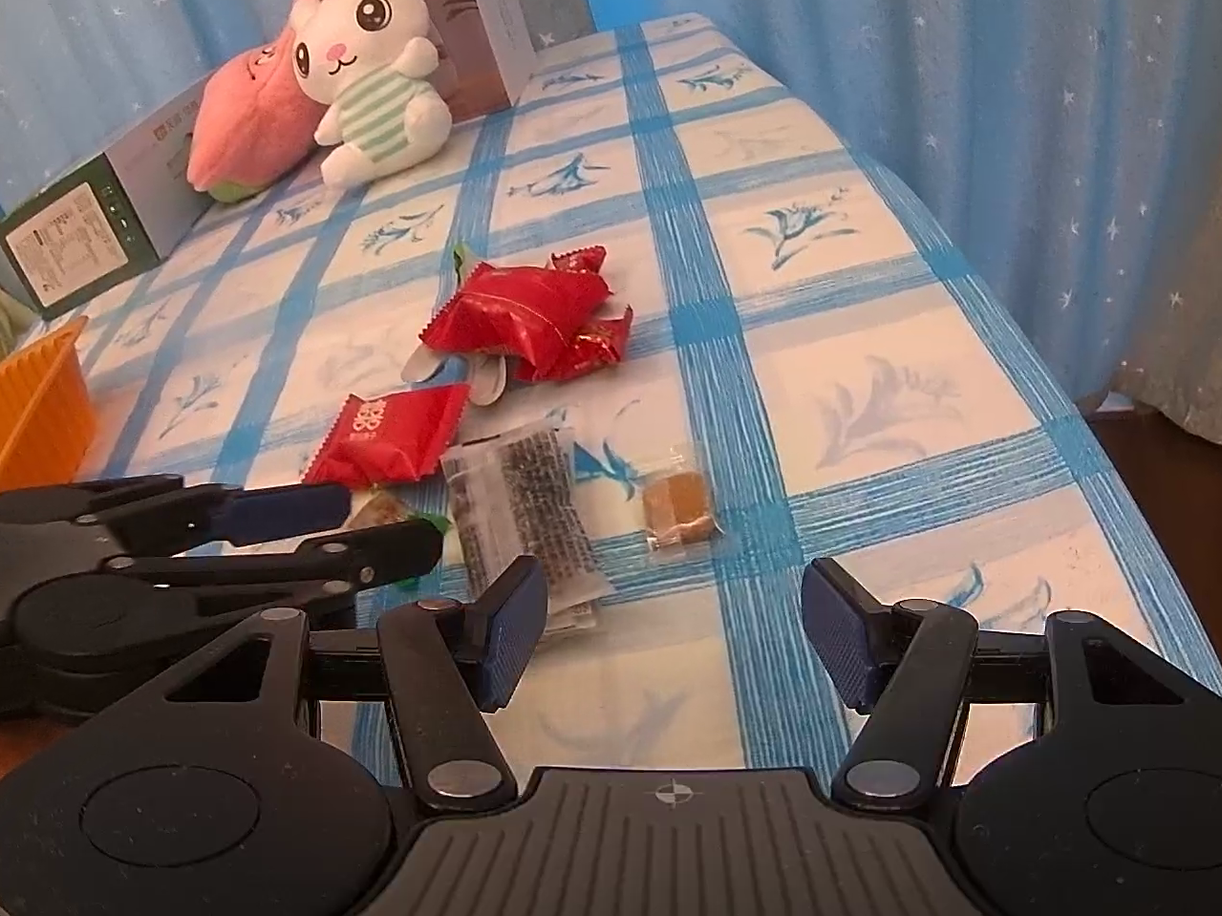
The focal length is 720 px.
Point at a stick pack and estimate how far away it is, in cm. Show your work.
Location: (526, 504)
Edge pixels: (464, 557), (580, 520)
Span in the image = √((580 - 464)² + (557 - 520)²) = 122 px
Real span ≈ 3.9 cm
Distance = focal length · real span / span in the image = 720 · 3.9 / 122 = 23.0 cm
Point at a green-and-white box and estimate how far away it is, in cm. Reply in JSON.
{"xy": [91, 220], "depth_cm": 49.4}
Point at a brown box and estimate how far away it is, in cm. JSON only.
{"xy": [469, 9], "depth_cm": 50.1}
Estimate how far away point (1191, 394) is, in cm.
98.1
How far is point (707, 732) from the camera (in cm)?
17.9
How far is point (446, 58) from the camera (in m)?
0.523
